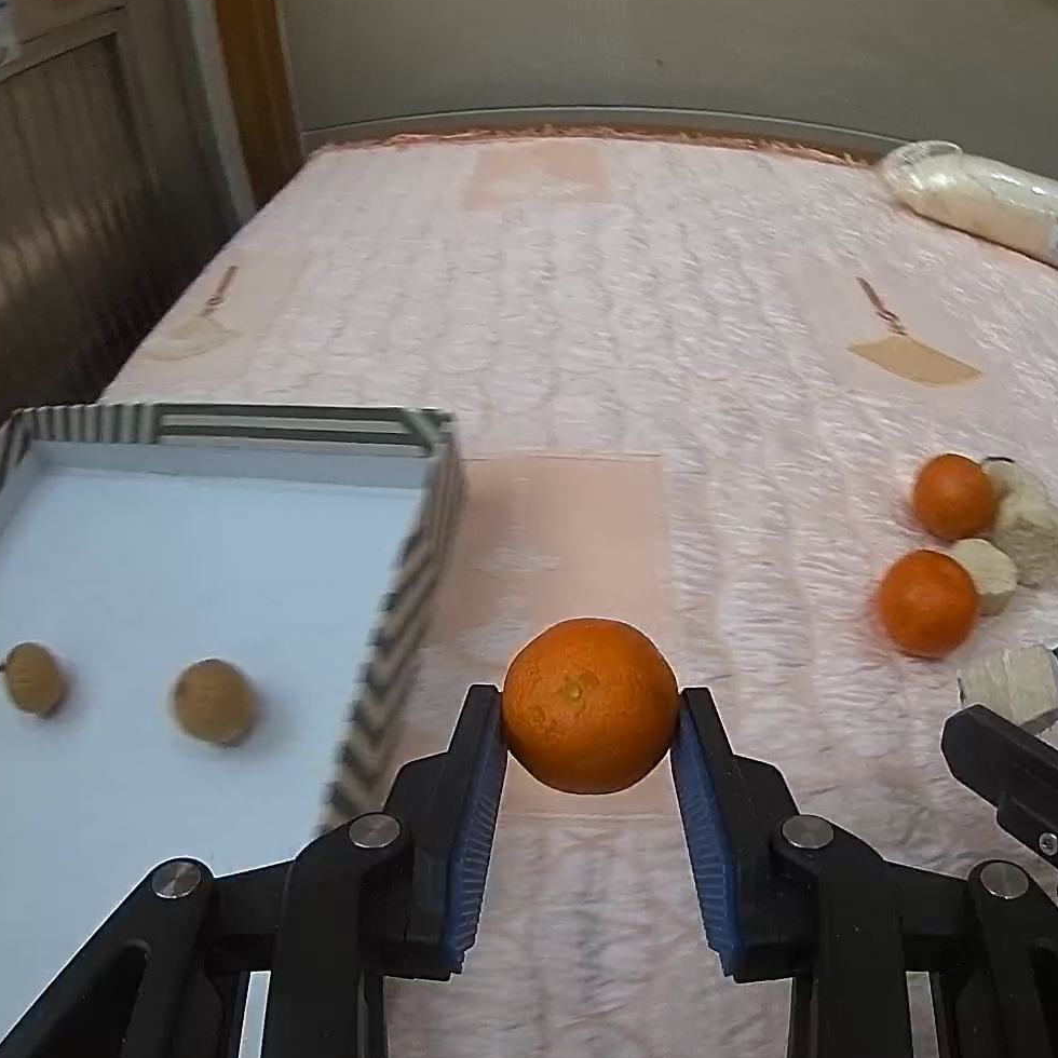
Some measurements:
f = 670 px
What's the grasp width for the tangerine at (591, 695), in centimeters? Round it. Roughly 3 centimeters.
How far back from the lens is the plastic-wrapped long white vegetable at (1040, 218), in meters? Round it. 0.37 meters, roughly.
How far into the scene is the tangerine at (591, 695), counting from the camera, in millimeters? It's about 107 millimeters away.
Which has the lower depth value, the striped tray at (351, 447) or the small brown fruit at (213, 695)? It's the small brown fruit.
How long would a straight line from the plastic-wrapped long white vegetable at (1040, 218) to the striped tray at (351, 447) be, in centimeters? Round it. Close to 50 centimeters.
